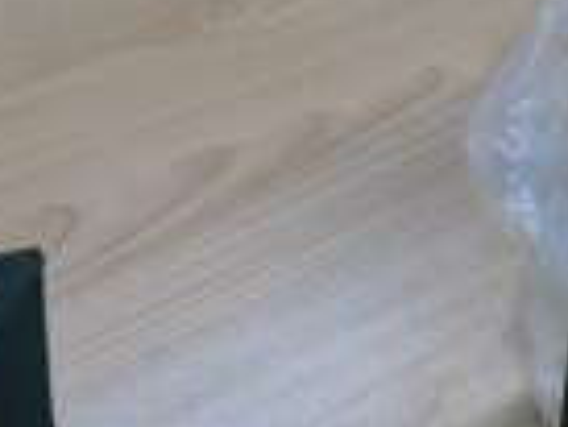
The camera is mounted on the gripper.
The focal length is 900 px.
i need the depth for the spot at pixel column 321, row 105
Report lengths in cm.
28.2 cm
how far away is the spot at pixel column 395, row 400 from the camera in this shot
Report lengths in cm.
21.6 cm
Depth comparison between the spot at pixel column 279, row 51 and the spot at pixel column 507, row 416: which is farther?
the spot at pixel column 279, row 51
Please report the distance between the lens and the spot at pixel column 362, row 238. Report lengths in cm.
24.9 cm
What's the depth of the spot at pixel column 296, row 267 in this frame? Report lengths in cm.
23.7 cm
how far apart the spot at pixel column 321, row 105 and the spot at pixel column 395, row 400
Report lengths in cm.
10.3 cm
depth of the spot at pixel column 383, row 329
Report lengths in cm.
23.0 cm
